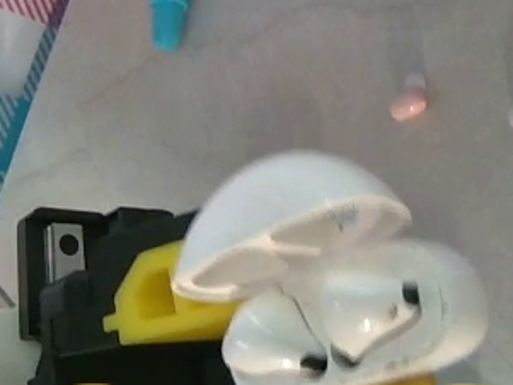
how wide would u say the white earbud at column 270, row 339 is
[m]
Around 0.015 metres, I'd say.
